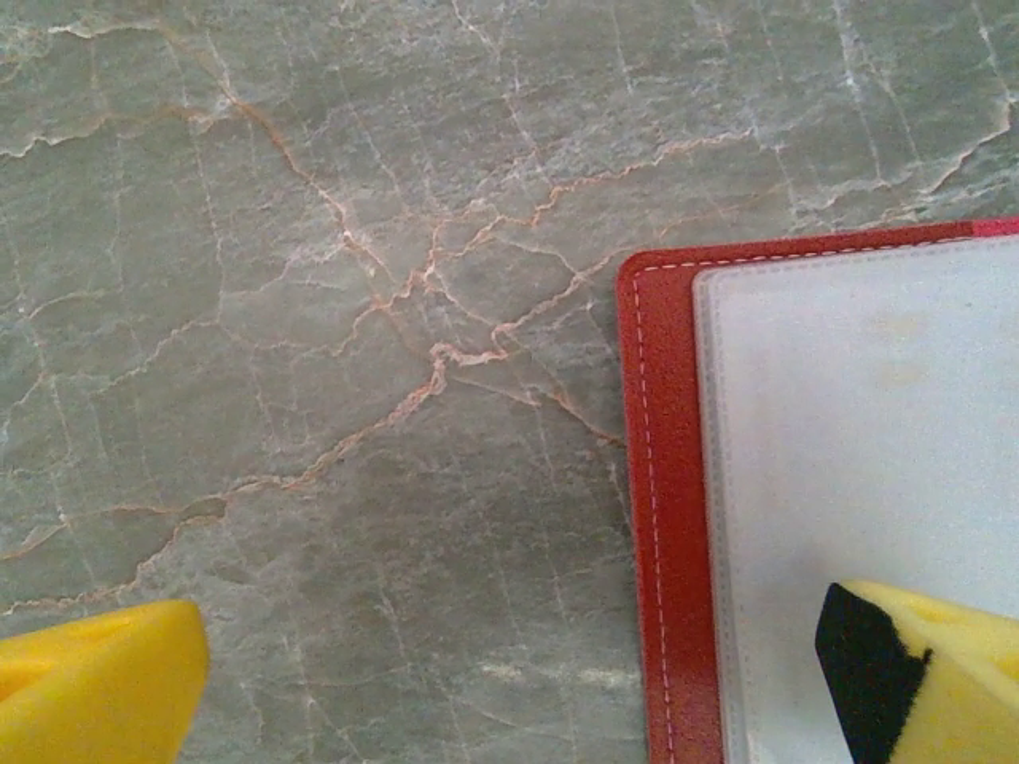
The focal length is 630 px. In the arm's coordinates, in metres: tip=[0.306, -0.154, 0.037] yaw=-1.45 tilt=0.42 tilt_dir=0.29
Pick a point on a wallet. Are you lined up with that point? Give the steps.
Wallet: pixel (798, 370)
Where the gripper would land: (522, 559)
Gap right in the image: about 0.049 m
Gap up in the image: about 0.035 m
Image right, in the arm's axes = (cos(yaw), sin(yaw)) = (cos(-1.45), sin(-1.45)) = (0.121, -0.993)
Image up, in the arm's axes = (-sin(yaw), cos(yaw)) = (0.993, 0.121)
Move = gap right * image right + gap up * image up = 0.049 * (0.121, -0.993) + 0.035 * (0.993, 0.121) = (0.041, -0.044) m
Goal = tip + move = (0.306, -0.154) + (0.041, -0.044) = (0.347, -0.198) m
Length of the move = sqrt(0.041^2 + (-0.044)^2) = 0.060 m
Lined up (within 0.02 m)? 0.060 >= 0.02, so no
